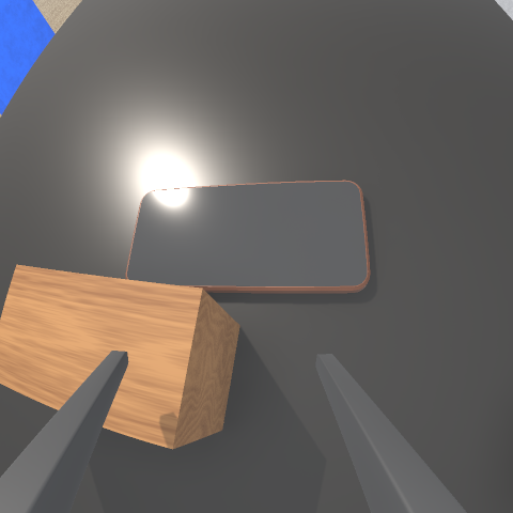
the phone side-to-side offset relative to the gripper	Right: 0.7 inches.
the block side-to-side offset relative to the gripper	Left: 1.5 inches.
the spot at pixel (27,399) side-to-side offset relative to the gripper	Left: 5.5 inches.
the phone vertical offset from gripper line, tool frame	Up: 0.8 inches.
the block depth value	5.0 inches.
